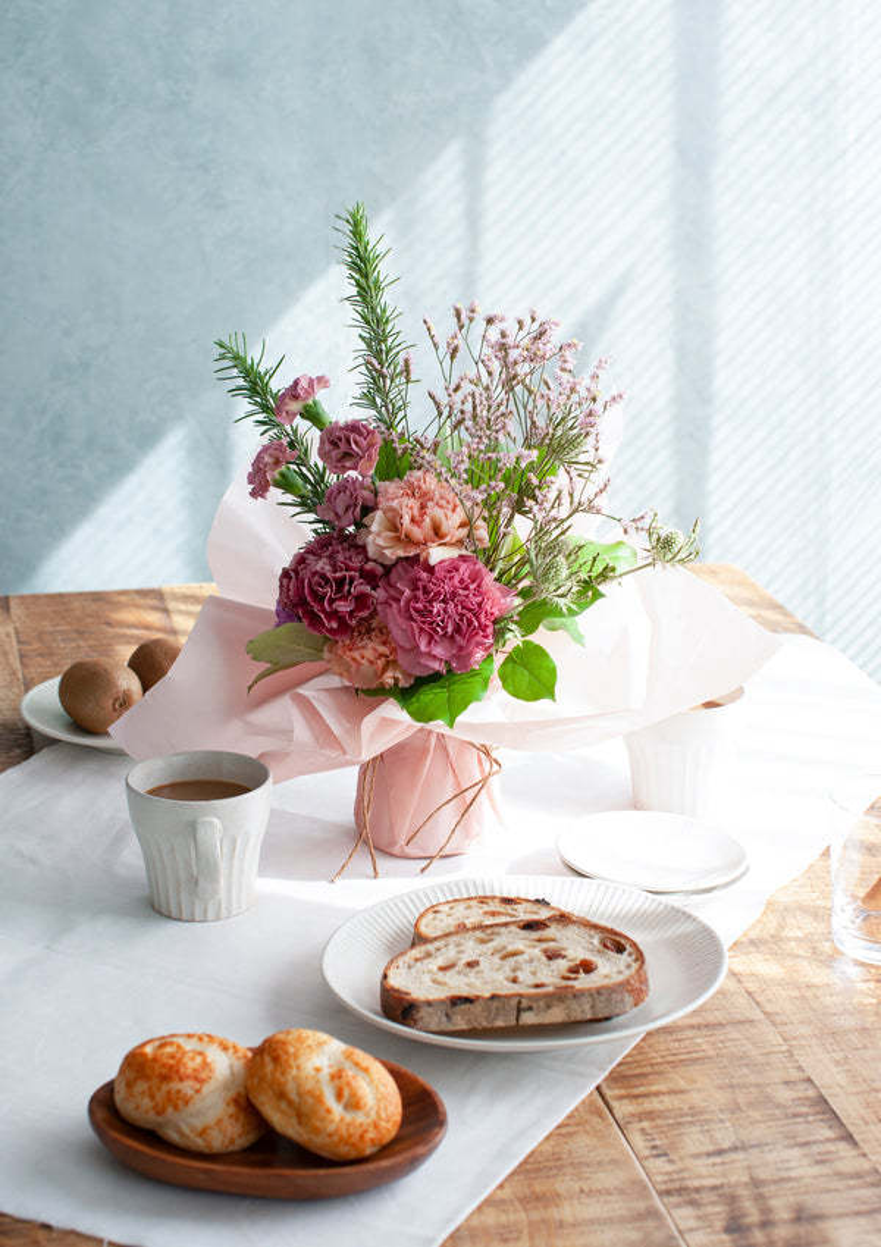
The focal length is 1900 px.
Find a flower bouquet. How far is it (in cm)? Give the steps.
Pixel: (436, 576)
Edges: (113, 729), (695, 529)
Size in the image = √((695 - 113)² + (729 - 529)²) = 615 px
True size ≈ 38.8 cm
Depth = focal length × true size / size in the image = 1900 × 38.8 / 615 = 119.9 cm
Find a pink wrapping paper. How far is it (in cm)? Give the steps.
Pixel: (341, 724)
Edges: (112, 730), (776, 648)
Size in the image = √((776 - 112)² + (730 - 648)²) = 669 px
True size ≈ 44.0 cm
Depth = focal length × true size / size in the image = 1900 × 44.0 / 669 = 125.0 cm
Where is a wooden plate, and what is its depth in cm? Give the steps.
Pixel: (276, 1152)
Edges: (118, 1158), (438, 1143)
Size in the image = √((438 - 118)² + (1158 - 1143)²) = 320 px
True size ≈ 15.2 cm
Depth = focal length × true size / size in the image = 1900 × 15.2 / 320 = 90.2 cm
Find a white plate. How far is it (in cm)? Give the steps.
Pixel: (595, 899)
Edges: (322, 958), (727, 958)
Size in the image = 727 - 322 = 405 px
True size ≈ 22.9 cm
Depth = focal length × true size / size in the image = 1900 × 22.9 / 405 = 107.4 cm
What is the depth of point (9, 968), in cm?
109.2
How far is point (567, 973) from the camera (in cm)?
102.6
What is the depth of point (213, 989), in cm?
106.9
